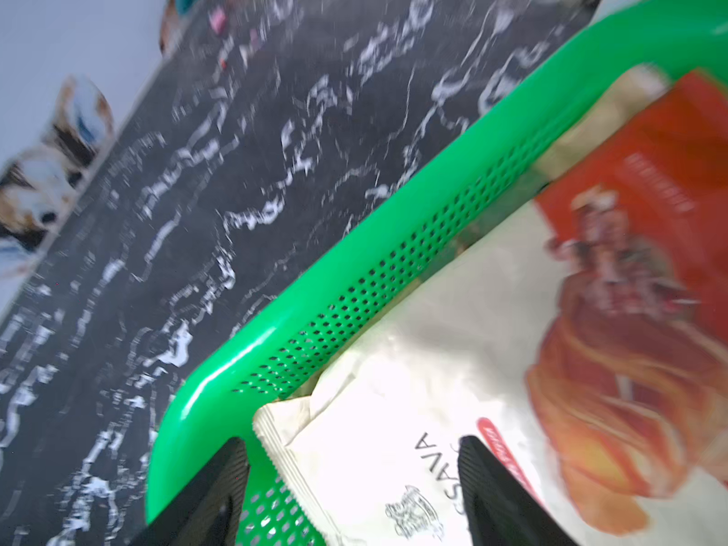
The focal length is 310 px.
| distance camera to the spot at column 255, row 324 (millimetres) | 169 |
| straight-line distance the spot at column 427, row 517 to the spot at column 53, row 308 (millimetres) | 438 |
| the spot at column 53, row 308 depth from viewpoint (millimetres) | 338 |
